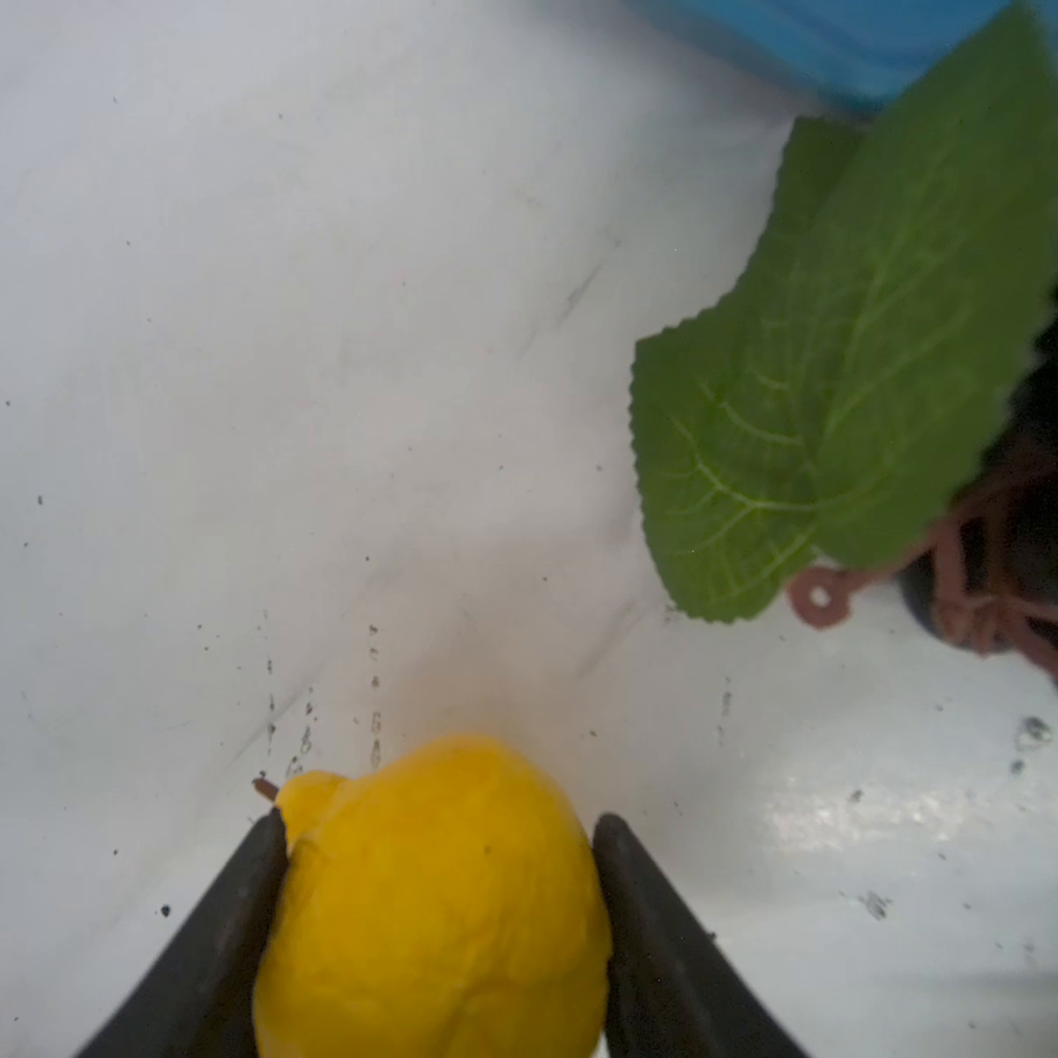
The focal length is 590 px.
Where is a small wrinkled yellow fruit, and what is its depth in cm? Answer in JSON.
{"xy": [442, 920], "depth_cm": 6.8}
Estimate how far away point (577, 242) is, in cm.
11.4
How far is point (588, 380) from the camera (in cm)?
11.5
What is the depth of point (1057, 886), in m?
0.099
